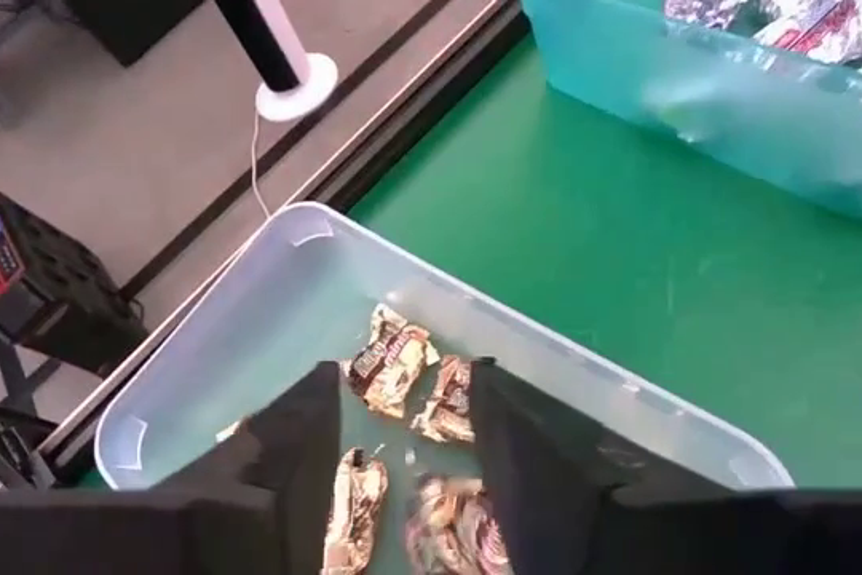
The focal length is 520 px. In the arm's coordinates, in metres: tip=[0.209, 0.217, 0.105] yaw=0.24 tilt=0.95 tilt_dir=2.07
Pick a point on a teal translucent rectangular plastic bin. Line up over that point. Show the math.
Teal translucent rectangular plastic bin: pixel (763, 106)
Going straight down, the gripper lands at: (485, 483)
Offset right in the image ~ 0.119 m
Offset up in the image ~ 0.109 m
Image right, in the arm's axes = (cos(yaw), sin(yaw)) = (cos(0.24), sin(0.24)) = (0.971, 0.238)
Image up, in the arm's axes = (-sin(yaw), cos(yaw)) = (-0.238, 0.971)
Move = offset right * image right + offset up * image up = 0.119 * (0.971, 0.238) + 0.109 * (-0.238, 0.971) = (0.090, 0.134) m
Target = tip + move = (0.209, 0.217) + (0.090, 0.134) = (0.299, 0.351) m
Length of the move = sqrt(0.090**2 + 0.134**2) = 0.161 m
Already lined up (within 0.02 m)? 0.161 >= 0.02, so no
